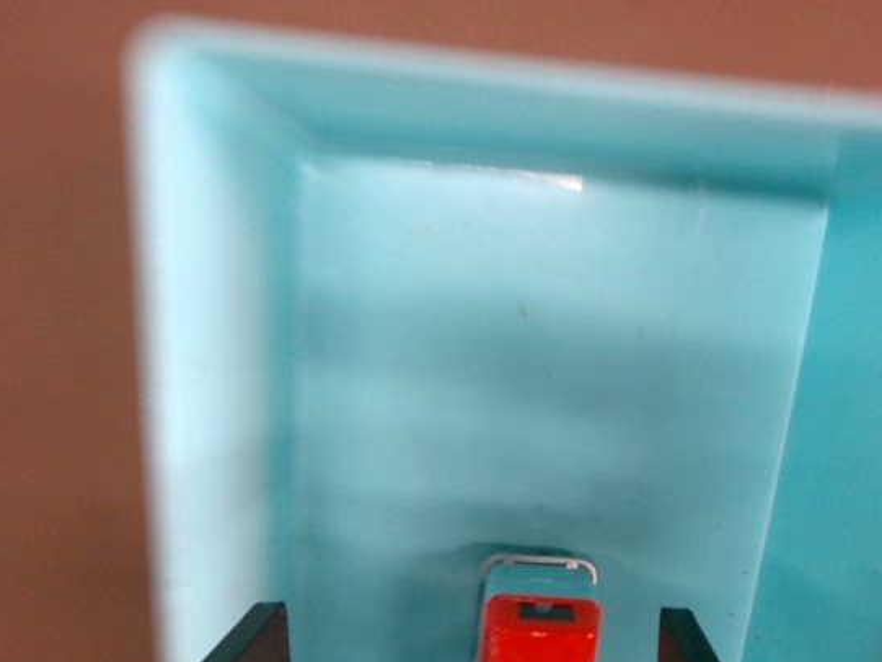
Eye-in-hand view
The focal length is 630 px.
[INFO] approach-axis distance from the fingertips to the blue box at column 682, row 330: 120 millimetres.
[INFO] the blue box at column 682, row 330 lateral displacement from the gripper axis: 82 millimetres to the right.
